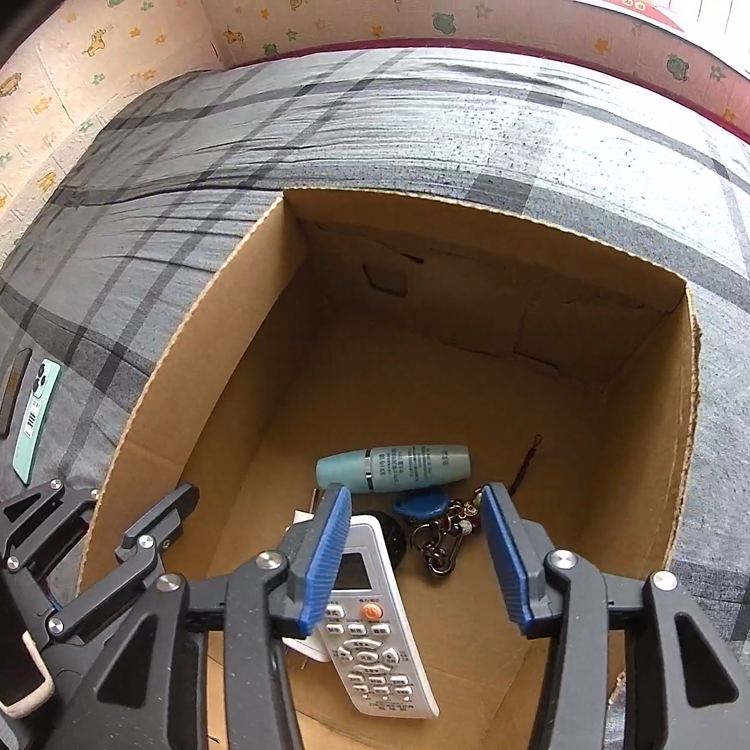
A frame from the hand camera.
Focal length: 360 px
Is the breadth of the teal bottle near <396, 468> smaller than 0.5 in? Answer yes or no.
No.

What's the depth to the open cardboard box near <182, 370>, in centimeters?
Around 13.9 cm.

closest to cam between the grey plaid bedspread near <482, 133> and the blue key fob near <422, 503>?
The blue key fob.

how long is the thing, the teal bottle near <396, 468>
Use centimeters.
Around 8.8 cm.

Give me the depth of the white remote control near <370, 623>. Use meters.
Around 0.139 m.

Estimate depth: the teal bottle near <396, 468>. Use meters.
Around 0.188 m.

